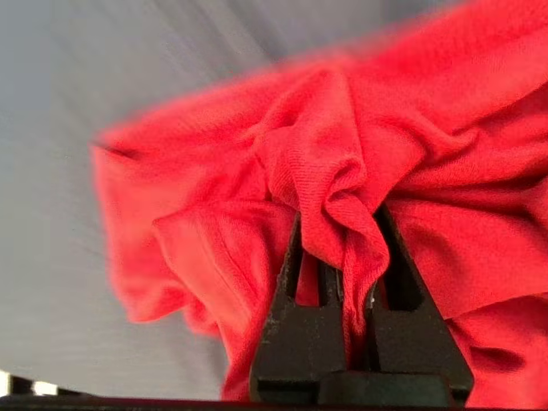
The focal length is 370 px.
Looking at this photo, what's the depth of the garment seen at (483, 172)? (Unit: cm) The garment seen at (483, 172) sits about 12.6 centimeters away.
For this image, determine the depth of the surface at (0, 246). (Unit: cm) Around 18.1 centimeters.
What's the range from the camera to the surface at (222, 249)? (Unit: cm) Roughly 13.6 centimeters.
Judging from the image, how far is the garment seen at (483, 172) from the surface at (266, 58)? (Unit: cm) Close to 9.3 centimeters.
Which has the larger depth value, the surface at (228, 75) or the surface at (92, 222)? The surface at (92, 222) lies farther out.
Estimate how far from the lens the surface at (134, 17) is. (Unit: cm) 15.0 centimeters or so.
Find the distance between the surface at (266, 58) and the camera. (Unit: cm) It's about 14.8 centimeters away.
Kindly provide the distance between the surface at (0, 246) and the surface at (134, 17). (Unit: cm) ~12.1 centimeters
